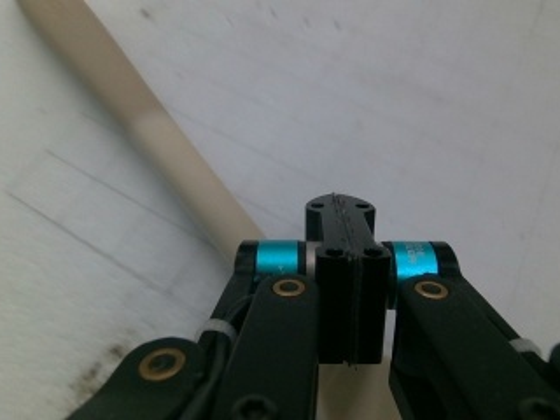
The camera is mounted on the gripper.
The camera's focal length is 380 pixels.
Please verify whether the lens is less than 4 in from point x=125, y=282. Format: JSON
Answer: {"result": false}
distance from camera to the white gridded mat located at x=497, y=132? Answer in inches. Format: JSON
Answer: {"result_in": 5.8}
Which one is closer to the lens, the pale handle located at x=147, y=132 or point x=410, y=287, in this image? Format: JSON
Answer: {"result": "point x=410, y=287"}
